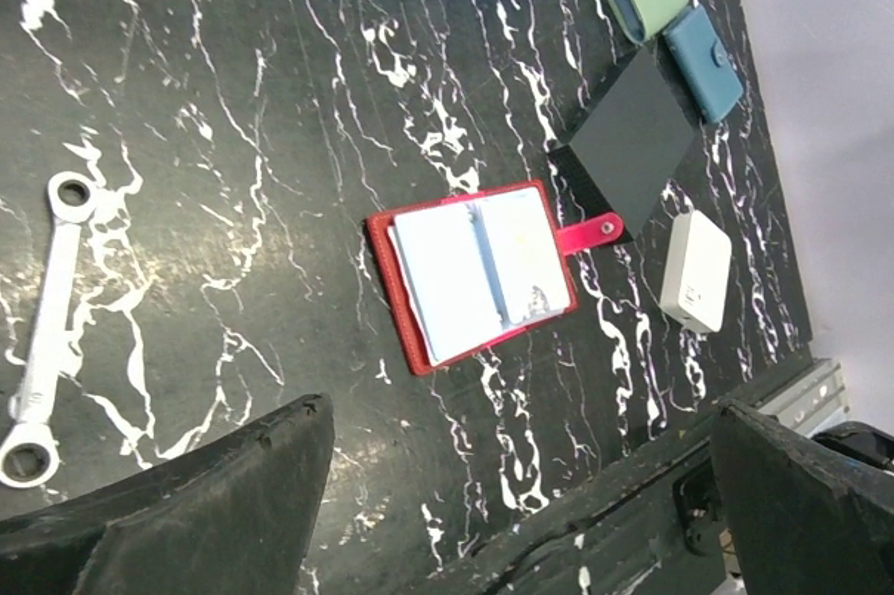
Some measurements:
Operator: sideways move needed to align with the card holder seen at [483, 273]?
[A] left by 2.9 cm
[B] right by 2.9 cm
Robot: [A] left by 2.9 cm
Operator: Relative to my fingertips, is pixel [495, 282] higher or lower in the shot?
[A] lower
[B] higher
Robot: [B] higher
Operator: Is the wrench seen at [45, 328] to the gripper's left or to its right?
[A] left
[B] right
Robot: [A] left
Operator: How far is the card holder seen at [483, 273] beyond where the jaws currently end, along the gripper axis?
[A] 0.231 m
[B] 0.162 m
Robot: [A] 0.231 m
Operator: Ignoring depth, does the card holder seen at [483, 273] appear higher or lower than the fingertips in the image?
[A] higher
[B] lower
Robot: [A] higher
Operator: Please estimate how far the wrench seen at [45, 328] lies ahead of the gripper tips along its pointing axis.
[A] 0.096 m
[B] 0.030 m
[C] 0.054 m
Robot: [A] 0.096 m
